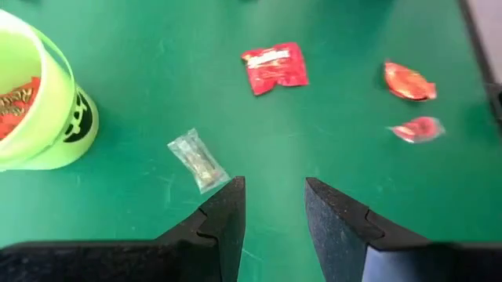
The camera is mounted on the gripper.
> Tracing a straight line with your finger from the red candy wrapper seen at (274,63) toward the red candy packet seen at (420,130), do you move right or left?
right
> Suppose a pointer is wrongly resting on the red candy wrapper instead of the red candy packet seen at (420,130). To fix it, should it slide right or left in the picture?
right
